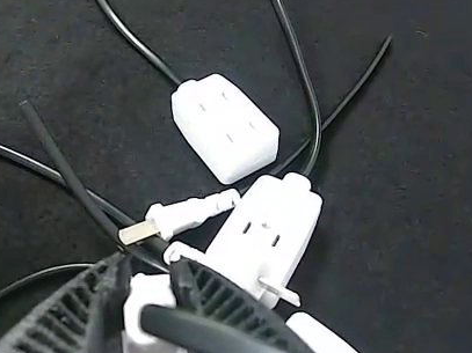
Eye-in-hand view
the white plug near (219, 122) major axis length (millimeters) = 54
